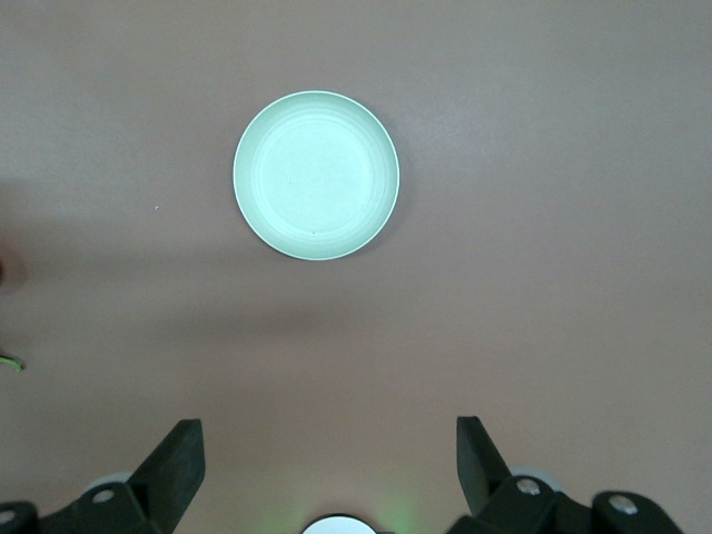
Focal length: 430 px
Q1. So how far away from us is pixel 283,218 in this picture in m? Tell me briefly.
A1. 0.61 metres or so.

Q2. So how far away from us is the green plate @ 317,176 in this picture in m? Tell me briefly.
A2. 0.60 metres or so.

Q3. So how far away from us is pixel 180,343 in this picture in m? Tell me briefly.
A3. 0.65 metres or so.

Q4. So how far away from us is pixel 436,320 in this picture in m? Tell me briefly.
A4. 0.64 metres or so.

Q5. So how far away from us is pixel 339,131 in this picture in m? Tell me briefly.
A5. 0.59 metres or so.

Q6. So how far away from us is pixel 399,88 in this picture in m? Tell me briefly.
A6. 0.58 metres or so.

